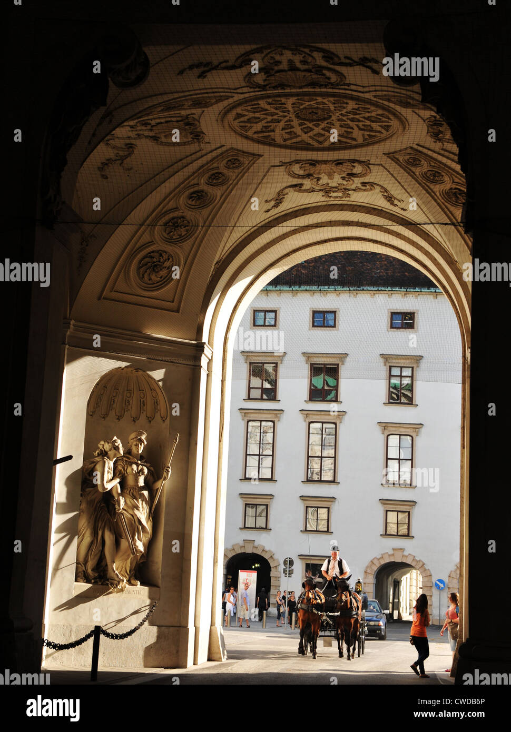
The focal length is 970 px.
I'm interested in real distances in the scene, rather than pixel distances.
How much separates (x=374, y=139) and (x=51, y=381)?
21.1 ft

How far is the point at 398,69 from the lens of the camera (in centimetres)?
986

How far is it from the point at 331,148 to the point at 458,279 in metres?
3.55

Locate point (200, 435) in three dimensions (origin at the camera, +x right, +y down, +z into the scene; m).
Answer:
(-0.91, 1.16, 16.28)

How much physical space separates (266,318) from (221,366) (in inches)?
514

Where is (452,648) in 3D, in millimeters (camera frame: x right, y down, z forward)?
(3346, 4797, 16531)

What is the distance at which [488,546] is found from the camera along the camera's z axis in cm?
849

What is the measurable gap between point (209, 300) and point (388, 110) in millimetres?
5121

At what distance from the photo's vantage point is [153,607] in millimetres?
15297

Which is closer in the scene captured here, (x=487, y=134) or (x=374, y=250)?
(x=487, y=134)

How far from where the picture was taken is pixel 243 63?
11289 mm

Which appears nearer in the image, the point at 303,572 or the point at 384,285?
the point at 384,285

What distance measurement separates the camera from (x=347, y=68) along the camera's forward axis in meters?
11.3

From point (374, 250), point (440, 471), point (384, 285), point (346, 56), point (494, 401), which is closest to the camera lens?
point (494, 401)

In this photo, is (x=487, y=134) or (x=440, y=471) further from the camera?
(x=440, y=471)

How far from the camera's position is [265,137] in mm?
14039

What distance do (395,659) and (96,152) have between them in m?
11.7

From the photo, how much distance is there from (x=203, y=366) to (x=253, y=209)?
9.06ft

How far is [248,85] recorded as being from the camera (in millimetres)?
12047

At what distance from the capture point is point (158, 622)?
15258mm

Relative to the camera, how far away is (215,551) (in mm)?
17438

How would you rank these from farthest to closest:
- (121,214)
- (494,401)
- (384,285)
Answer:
(384,285) → (121,214) → (494,401)

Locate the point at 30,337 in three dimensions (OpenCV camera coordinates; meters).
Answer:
(-2.15, -0.27, 9.30)
